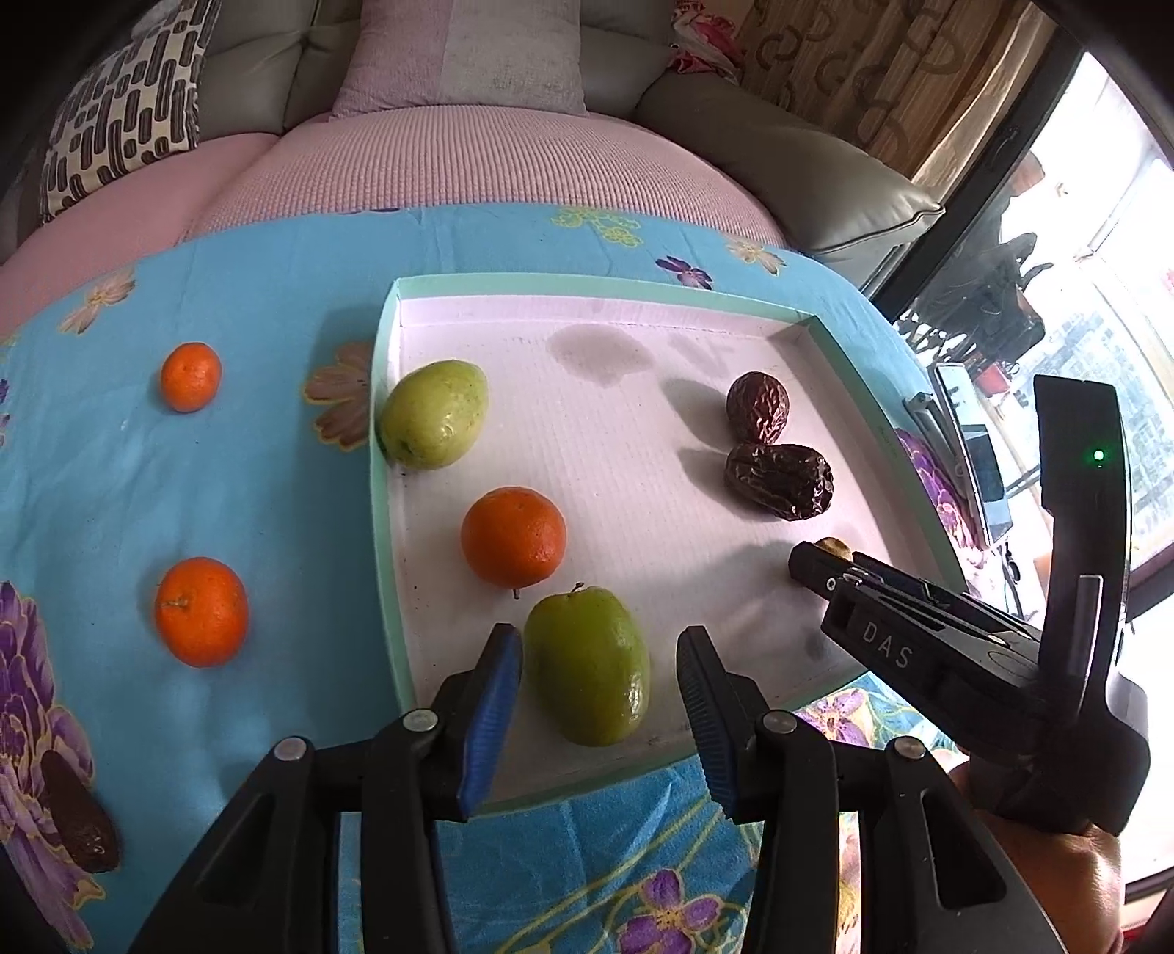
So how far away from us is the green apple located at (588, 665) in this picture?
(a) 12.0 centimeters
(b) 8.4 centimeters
a
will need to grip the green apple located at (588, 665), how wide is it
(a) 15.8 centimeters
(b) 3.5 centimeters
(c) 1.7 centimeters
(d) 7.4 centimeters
b
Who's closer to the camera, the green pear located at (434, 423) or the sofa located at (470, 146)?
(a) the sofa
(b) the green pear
b
